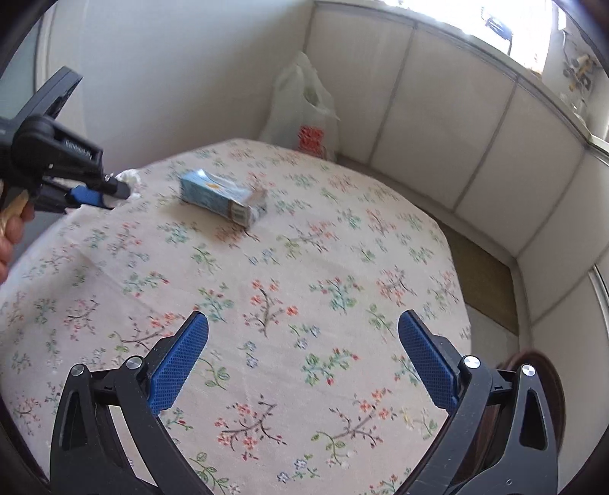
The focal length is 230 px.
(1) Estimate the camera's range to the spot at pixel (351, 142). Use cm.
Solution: 86.6 centimeters
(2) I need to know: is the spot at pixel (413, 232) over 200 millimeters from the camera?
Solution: yes
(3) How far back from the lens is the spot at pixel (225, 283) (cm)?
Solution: 22.4 centimeters
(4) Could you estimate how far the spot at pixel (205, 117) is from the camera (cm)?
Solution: 55.2 centimeters
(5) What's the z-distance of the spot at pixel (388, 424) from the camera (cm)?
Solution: 15.3 centimeters
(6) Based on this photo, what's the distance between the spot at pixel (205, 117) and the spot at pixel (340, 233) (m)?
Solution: 0.546 meters
